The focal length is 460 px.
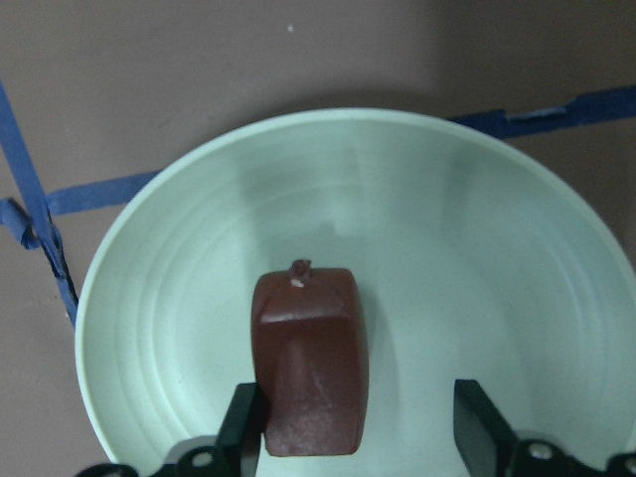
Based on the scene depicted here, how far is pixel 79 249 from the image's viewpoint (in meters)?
0.185

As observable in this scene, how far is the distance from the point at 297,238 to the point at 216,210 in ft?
0.100

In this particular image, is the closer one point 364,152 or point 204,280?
point 364,152

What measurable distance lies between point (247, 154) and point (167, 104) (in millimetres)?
41

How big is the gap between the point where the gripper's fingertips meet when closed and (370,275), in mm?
46

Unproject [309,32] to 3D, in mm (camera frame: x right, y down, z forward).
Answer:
(-4, -67, 149)

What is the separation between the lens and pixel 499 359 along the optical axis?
0.175m

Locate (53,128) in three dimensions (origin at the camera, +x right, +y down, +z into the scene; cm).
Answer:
(-9.8, -4.1, 16.8)

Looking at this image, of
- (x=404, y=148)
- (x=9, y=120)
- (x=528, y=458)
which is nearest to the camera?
(x=528, y=458)

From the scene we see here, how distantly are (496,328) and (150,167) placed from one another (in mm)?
141

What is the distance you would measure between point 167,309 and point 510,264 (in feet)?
0.418

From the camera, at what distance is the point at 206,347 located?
0.611 feet

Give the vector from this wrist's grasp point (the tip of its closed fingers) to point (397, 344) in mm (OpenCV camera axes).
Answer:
(17, -17, 18)

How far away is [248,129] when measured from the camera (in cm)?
13.5

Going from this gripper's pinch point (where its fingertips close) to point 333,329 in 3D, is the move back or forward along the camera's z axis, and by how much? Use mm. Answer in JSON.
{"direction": "back", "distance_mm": 25}

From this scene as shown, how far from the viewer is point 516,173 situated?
13.5cm

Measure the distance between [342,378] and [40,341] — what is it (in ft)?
0.468

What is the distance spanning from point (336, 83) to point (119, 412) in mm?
151

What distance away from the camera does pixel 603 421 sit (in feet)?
0.539

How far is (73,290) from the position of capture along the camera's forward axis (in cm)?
19.1

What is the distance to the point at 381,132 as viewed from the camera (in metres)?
0.136

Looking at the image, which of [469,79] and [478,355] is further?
[478,355]

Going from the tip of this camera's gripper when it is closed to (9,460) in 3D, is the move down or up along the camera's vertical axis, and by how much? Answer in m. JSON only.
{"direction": "down", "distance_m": 0.052}

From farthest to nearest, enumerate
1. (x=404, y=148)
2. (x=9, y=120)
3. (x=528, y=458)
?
(x=9, y=120) → (x=404, y=148) → (x=528, y=458)

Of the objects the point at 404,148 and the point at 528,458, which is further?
the point at 404,148

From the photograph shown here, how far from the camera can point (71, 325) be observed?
19.7cm

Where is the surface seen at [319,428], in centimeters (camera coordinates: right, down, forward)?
(0.0, 6.0, 14.7)
